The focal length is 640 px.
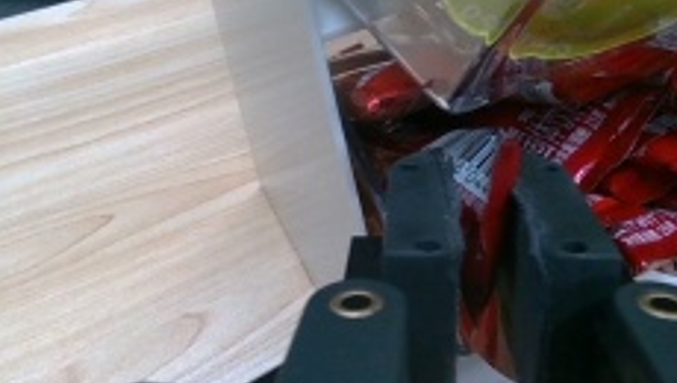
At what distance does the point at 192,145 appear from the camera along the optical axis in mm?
290

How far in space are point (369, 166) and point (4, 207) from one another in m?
0.20

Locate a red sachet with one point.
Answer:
(490, 201)

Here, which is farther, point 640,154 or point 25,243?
point 25,243

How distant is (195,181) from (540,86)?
0.638 feet

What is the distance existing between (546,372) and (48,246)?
0.742 ft

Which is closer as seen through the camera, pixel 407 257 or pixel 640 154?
pixel 407 257

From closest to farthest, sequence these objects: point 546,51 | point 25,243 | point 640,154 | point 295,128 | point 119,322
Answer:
point 546,51 → point 640,154 → point 295,128 → point 119,322 → point 25,243

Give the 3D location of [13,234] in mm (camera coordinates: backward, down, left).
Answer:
(-264, 16, 125)

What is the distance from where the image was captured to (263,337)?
0.733 feet

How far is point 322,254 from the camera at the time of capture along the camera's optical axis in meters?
0.19

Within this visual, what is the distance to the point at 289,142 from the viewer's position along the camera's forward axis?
177 mm

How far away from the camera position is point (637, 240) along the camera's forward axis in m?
0.12

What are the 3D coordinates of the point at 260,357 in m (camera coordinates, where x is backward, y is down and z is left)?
(-0.218, 0.055, 0.025)

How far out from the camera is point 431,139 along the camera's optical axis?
123 millimetres

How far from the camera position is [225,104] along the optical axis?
0.31 meters

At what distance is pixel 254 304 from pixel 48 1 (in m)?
1.56

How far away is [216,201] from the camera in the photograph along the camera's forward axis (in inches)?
10.51
